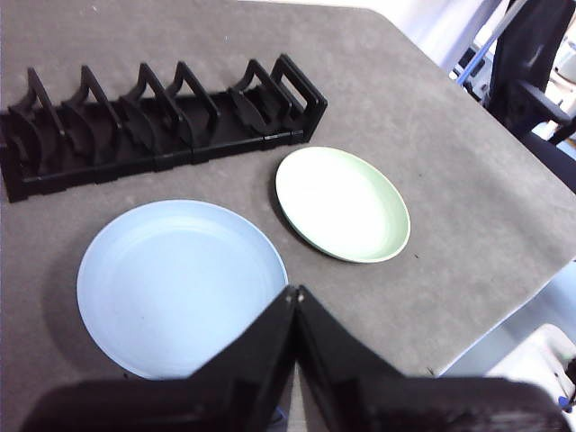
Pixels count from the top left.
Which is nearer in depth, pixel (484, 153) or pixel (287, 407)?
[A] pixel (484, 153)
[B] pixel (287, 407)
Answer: [B] pixel (287, 407)
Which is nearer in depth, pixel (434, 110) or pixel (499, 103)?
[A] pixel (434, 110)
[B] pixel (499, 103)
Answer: [A] pixel (434, 110)
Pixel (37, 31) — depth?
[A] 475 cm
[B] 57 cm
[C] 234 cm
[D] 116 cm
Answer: [B] 57 cm
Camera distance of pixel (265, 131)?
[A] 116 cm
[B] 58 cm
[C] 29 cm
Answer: [B] 58 cm
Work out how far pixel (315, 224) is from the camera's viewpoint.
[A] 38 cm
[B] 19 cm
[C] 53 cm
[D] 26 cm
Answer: [C] 53 cm
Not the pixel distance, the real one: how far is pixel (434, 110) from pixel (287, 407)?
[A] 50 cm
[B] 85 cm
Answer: [B] 85 cm
